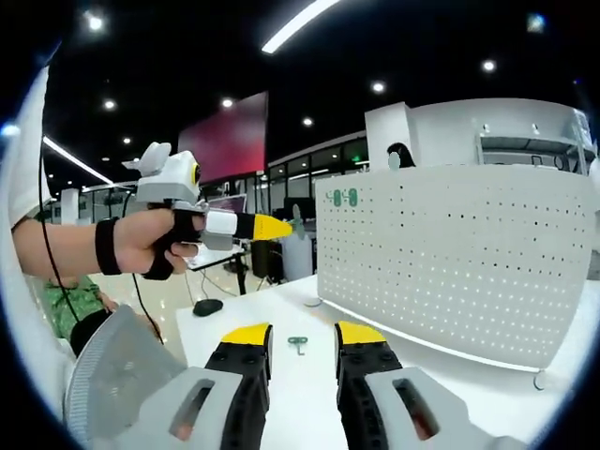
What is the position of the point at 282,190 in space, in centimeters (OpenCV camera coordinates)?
(-54.0, -109.4, 518.9)

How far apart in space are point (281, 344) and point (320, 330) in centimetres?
10.3

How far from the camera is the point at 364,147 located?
3556 mm

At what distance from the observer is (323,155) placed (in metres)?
4.400

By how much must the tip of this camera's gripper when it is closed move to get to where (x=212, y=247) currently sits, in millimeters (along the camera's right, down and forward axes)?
(-108, -38, 67)

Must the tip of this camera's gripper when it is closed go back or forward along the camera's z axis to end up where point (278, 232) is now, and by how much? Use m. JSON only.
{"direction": "forward", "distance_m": 0.084}

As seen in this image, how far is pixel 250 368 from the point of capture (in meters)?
0.054

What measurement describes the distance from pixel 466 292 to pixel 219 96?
3.539m

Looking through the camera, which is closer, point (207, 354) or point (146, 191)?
point (146, 191)

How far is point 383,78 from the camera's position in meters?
1.992

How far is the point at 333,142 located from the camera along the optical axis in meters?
4.166

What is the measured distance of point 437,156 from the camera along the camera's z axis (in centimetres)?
210.4

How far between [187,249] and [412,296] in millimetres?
409

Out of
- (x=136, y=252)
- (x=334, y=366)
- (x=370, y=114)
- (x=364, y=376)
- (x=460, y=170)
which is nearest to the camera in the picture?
(x=364, y=376)

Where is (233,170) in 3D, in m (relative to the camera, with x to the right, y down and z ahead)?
(-0.270, -0.242, 0.718)

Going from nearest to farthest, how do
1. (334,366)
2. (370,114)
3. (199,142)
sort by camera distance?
1. (334,366)
2. (199,142)
3. (370,114)

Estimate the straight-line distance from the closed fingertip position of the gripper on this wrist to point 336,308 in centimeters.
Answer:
45.4

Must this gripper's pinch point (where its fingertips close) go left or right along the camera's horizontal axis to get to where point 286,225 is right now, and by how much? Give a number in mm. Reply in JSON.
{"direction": "left", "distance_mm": 29}

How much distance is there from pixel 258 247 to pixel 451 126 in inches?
128.27

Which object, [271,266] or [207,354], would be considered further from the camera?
[271,266]

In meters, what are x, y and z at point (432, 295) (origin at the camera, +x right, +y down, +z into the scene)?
(0.256, 0.126, 0.316)

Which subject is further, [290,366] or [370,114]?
[370,114]

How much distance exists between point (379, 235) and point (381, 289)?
12.5 cm

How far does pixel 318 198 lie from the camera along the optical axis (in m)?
0.560

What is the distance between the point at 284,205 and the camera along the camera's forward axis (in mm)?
3138

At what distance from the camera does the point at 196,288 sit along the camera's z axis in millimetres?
2374

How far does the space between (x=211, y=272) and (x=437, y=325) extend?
3.364 m
